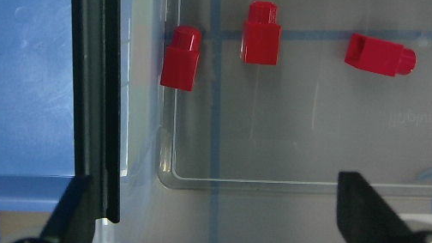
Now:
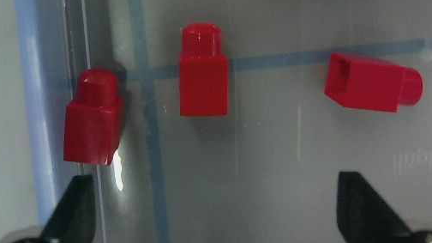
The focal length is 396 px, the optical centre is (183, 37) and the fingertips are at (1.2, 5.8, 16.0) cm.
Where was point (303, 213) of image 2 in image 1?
[319, 147]
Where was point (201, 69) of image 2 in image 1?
[261, 31]
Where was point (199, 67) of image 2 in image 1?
[260, 30]
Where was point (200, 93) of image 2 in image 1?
[259, 47]
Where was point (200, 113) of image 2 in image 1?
[258, 62]
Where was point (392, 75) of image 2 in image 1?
[393, 51]
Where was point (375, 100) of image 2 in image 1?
[379, 66]
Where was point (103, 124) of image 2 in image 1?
[190, 62]
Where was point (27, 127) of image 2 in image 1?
[144, 58]
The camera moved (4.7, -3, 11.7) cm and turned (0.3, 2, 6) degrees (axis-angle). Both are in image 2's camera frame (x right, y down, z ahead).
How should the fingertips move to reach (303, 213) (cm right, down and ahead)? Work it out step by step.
Same point in image 1: (319, 147)
Lens distortion: small
Without the rotation = (319, 147) rotated by (-0.3, -2, -6) degrees = (315, 134)
Parallax in y = 134 - 213 = -79 px
Pixels from centre = 134 - 37 = 97 px
Depth = (focal length · move down - pixels from centre · move ahead) / parallax = (396 · (-3) - 97 · 11.7) / (-79) = (-1188 - 1134.9) / (-79) = -2322.9 / (-79) = 29.4 cm
Right of the camera = (x - centre x) · depth / focal length = (303 - 183) · 29.4 / 396 = 8.9 cm
Down from the camera = (y - centre y) · depth / focal length = (213 - 37) · 29.4 / 396 = 13.1 cm
From the fingertips = (right, down, depth) - fingertips = (8.9, 13.1, 29.4) - (1.2, 5.8, 16.0) = (7.7, 7.3, 13.4) cm
If I closed now, would that point be between the fingertips? no
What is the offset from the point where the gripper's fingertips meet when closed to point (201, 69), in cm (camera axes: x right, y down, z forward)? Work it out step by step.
Same point in image 1: (261, 31)
Lens distortion: small
Without the rotation = (261, 31) rotated by (-0.3, -2, -6) degrees = (246, 26)
Parallax in x = 246 - 201 = 45 px
Pixels from centre = 246 - 183 = 63 px
Depth = (focal length · move right - pixels from centre · move ahead) / parallax = (396 · 4.7 - 63 · 11.7) / 45 = (1861.2 - 737.1) / 45 = 1124.1 / 45 = 25.0 cm
Right of the camera = (x - centre x) · depth / focal length = (201 - 183) · 25.0 / 396 = 1.1 cm
Down from the camera = (y - centre y) · depth / focal length = (69 - 37) · 25.0 / 396 = 2.0 cm
From the fingertips = (right, down, depth) - fingertips = (1.1, 2.0, 25.0) - (1.2, 5.8, 16.0) = (-0.1, -3.8, 9.0) cm
If I closed now, would that point be between the fingertips? no
